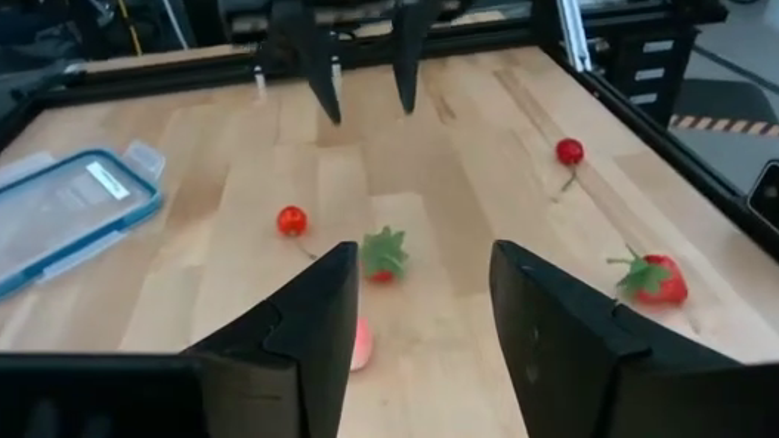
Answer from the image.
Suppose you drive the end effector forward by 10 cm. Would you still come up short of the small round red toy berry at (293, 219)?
yes
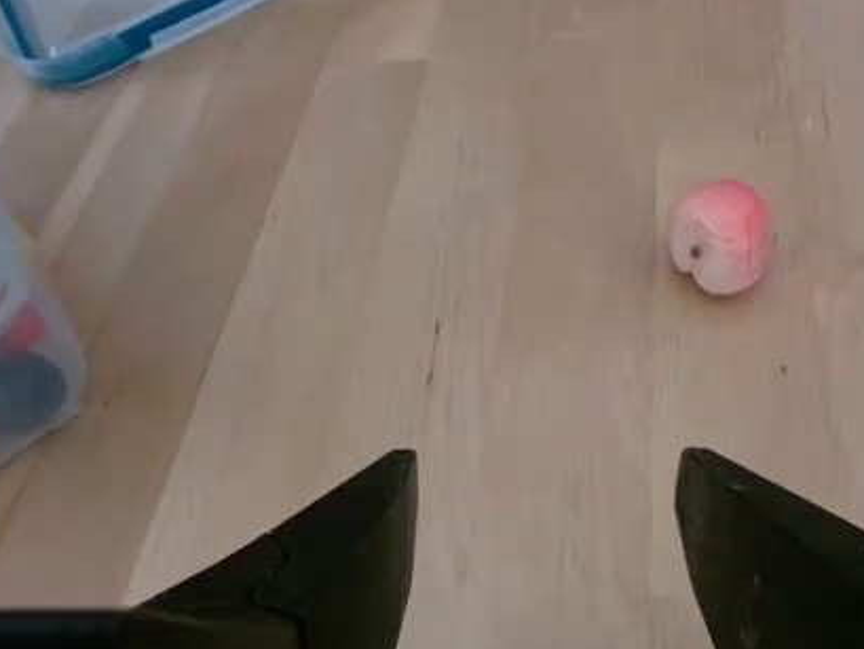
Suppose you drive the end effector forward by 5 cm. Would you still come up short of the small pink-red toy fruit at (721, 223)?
yes
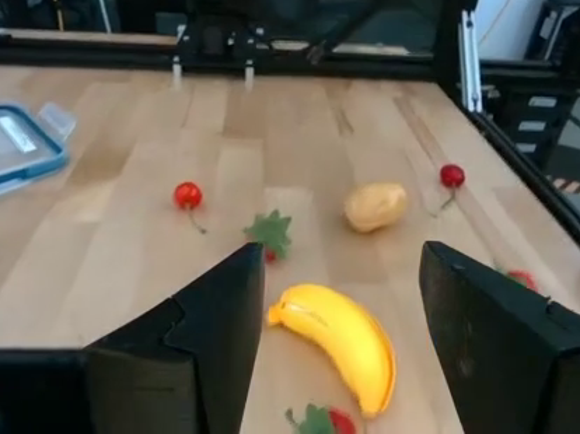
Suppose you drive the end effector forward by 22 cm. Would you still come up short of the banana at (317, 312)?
no
